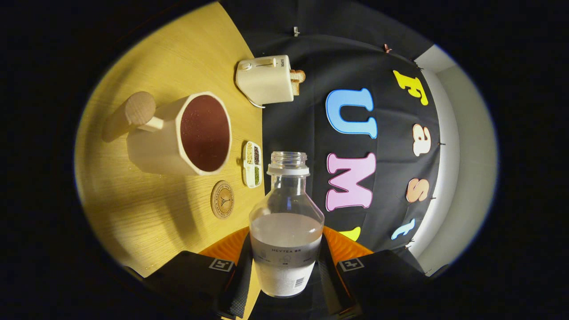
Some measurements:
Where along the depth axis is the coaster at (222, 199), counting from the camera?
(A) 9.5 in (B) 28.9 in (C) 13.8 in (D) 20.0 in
(A)
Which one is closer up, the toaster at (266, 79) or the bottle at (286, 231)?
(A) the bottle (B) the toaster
(A)
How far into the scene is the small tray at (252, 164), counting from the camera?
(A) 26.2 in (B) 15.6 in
(B)
